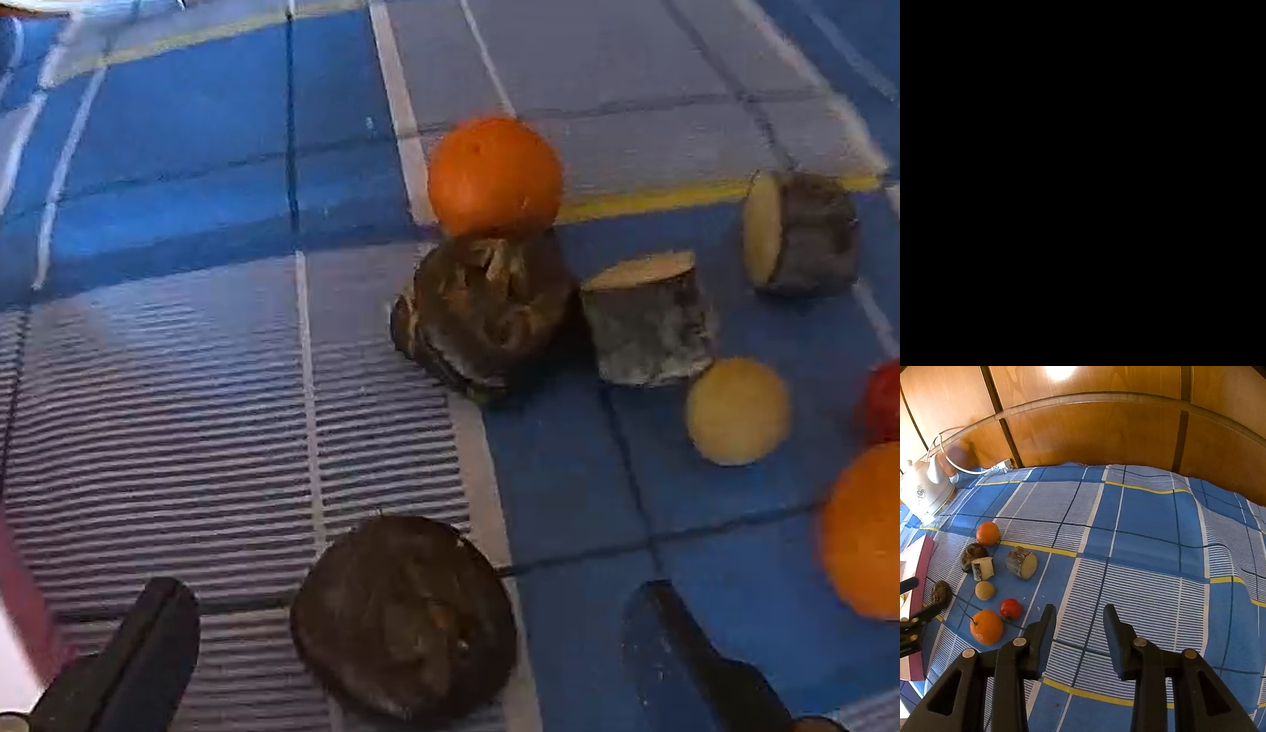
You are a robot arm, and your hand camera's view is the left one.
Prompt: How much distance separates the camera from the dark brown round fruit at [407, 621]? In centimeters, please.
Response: 13.1 cm.

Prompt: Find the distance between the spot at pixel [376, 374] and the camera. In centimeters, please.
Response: 19.1 cm.

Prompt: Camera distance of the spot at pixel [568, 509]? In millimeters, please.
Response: 168 mm.

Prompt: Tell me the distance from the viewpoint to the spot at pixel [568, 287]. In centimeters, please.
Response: 18.0 cm.

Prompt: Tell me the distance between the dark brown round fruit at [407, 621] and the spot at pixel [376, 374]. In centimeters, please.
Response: 7.7 cm.

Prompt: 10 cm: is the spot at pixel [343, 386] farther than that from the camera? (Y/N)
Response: Y.

